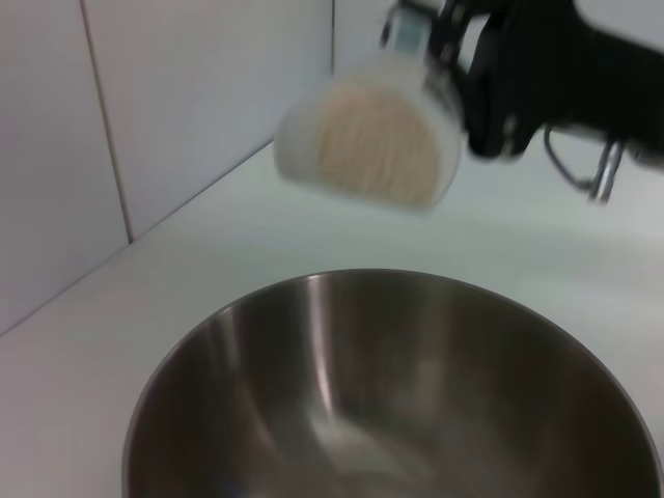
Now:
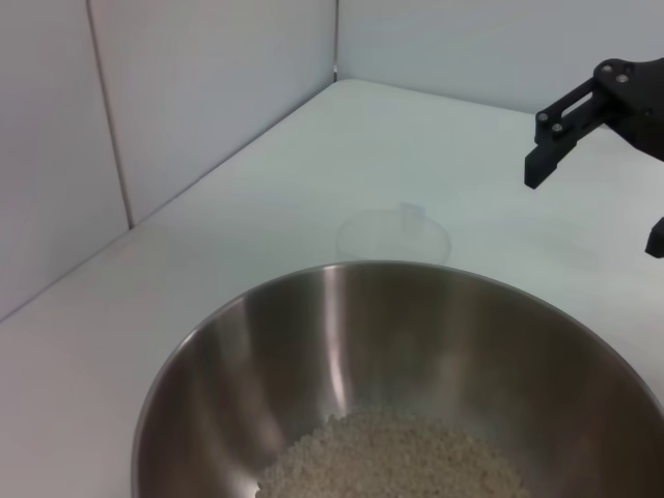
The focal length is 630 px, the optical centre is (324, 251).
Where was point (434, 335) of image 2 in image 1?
[415, 342]
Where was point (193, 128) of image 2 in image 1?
[190, 145]
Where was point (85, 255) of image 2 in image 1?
[87, 269]
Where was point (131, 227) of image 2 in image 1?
[130, 241]
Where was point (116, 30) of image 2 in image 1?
[114, 55]
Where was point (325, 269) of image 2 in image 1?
[309, 278]
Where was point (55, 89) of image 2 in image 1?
[56, 113]
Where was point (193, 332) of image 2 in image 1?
[183, 341]
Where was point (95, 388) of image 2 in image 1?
[95, 396]
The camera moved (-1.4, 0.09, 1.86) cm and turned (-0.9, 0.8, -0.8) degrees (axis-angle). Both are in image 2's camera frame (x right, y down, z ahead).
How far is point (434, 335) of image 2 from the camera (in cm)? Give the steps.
Same point in image 1: (415, 342)
Lens distortion: small
Corrected for the turn = (415, 342) rotated by (0.9, -0.8, 0.8) degrees = (405, 333)
Parallax in x = 405 − 434 = -29 px
Pixels from centre = 405 − 324 = 81 px
Depth = (focal length × move right − pixels from centre × move ahead) ÷ parallax = (630 × (-1.4) − 81 × 1.86) ÷ (-29) = (-882 − 150.66) ÷ (-29) = -1032.66 ÷ (-29) = 35.6 cm
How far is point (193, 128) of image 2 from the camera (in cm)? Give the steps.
Same point in image 1: (190, 145)
Lens distortion: small
Corrected for the turn = (190, 145) rotated by (0.9, -0.8, 0.8) degrees = (182, 133)
Parallax in x = 182 − 193 = -11 px
Pixels from centre = 182 − 324 = -142 px
Depth = (focal length × move right − pixels from centre × move ahead) ÷ parallax = (630 × (-1.4) − (-142) × 1.86) ÷ (-11) = (-882 − (-264.12)) ÷ (-11) = -617.88 ÷ (-11) = 56.2 cm
